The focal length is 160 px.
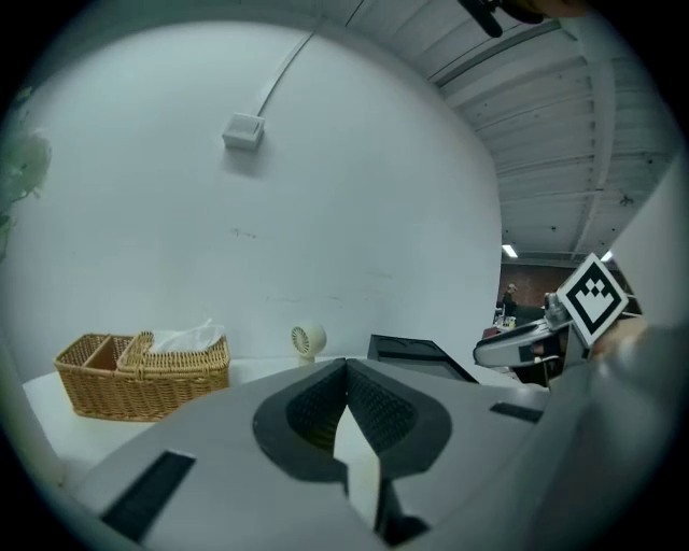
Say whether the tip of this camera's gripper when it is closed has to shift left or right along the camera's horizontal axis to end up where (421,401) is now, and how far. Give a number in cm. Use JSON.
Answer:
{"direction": "right", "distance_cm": 2.4}

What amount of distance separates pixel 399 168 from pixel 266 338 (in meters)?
0.740

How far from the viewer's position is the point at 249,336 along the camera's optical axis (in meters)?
0.373

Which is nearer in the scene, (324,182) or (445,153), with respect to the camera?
(324,182)

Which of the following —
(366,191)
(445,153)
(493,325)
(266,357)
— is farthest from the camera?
(493,325)

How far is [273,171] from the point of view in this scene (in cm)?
36.5

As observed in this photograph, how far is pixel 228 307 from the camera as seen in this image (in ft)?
1.143

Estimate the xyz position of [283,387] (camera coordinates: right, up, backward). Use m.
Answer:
(-0.030, -0.055, -0.069)

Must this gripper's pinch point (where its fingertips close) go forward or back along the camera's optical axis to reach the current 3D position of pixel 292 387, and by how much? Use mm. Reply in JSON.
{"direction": "back", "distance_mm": 40}

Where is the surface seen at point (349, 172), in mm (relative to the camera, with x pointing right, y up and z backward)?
(15, 329, -457)

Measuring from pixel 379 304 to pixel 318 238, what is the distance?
0.970 feet

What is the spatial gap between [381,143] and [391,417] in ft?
2.393

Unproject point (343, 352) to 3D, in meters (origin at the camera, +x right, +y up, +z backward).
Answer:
(-0.001, -0.242, -0.496)

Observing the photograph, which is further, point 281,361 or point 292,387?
point 281,361

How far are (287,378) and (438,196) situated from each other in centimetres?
86.7

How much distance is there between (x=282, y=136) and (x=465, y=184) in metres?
1.031

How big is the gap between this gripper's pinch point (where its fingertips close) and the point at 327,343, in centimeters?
39.4

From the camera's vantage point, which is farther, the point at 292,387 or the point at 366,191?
the point at 366,191

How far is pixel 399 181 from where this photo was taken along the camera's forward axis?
1.794 ft

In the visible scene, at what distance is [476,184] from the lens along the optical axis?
865 mm

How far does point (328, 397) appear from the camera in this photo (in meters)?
0.082

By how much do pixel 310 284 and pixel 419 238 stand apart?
462 millimetres

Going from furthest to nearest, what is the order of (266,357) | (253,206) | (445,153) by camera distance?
(445,153), (266,357), (253,206)

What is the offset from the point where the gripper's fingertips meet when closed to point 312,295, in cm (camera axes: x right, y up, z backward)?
(-9.5, 0.4, -33.1)

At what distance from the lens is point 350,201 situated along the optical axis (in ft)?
1.534

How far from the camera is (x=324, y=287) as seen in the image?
45.5cm

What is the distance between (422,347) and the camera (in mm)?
414
